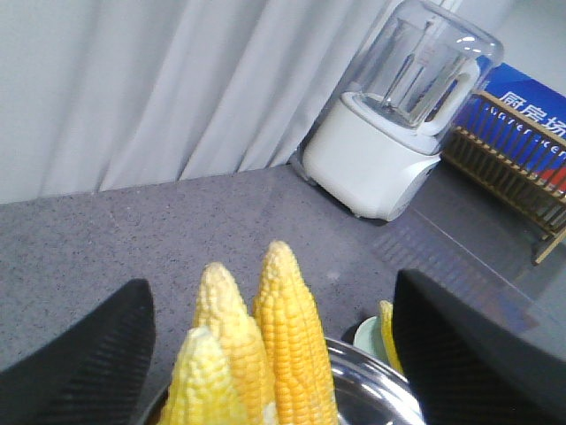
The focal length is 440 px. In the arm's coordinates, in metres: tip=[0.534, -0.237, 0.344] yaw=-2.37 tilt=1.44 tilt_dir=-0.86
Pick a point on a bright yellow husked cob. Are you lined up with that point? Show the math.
Bright yellow husked cob: pixel (203, 397)
Spot straight below the gripper: below the image
Error right in the image ≈ 0.006 m
Error up in the image ≈ 0.015 m
Image right, in the arm's axes = (cos(yaw), sin(yaw)) = (cos(-2.37), sin(-2.37)) = (-0.717, -0.697)
Image up, in the arm's axes = (-sin(yaw), cos(yaw)) = (0.697, -0.717)
Move = error right * image right + error up * image up = 0.006 * (-0.717, -0.697) + 0.015 * (0.697, -0.717) = (0.006, -0.015) m
Target = tip + move = (0.534, -0.237) + (0.006, -0.015) = (0.540, -0.252) m
Distance to move = sqrt(0.006^2 + (-0.015)^2) = 0.016 m
Lined up (within 0.02 m)? 0.016 < 0.02, so yes
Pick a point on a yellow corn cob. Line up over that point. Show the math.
Yellow corn cob: pixel (286, 313)
Spot straight below the gripper: below the image
Error right in the image ≈ 0.050 m
Error up in the image ≈ 0.086 m
Image right, in the arm's axes = (cos(yaw), sin(yaw)) = (cos(-2.37), sin(-2.37)) = (-0.717, -0.697)
Image up, in the arm's axes = (-sin(yaw), cos(yaw)) = (0.697, -0.717)
Move = error right * image right + error up * image up = 0.050 * (-0.717, -0.697) + 0.086 * (0.697, -0.717) = (0.024, -0.097) m
Target = tip + move = (0.534, -0.237) + (0.024, -0.097) = (0.558, -0.334) m
Distance to move = sqrt(0.024^2 + (-0.097)^2) = 0.100 m
Lined up before the move (within 0.02 m)? 0.100 >= 0.02, so no
